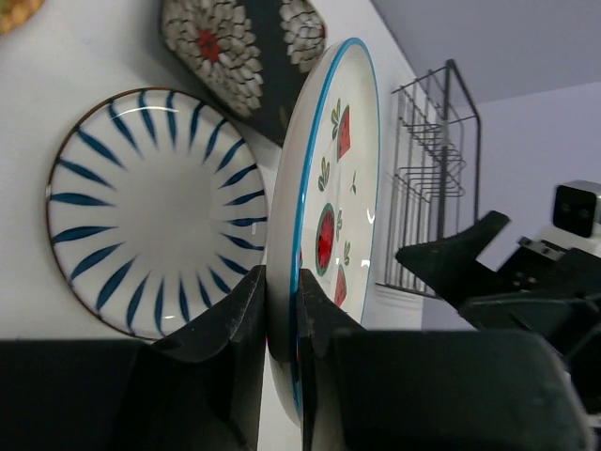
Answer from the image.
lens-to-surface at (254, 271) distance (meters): 0.13
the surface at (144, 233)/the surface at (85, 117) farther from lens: surface at (144, 233)
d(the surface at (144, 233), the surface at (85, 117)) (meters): 0.09
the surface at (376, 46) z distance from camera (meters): 0.63
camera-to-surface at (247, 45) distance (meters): 0.35
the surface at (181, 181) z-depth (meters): 0.31
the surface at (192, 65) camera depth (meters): 0.28
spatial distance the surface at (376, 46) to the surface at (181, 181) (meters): 0.48
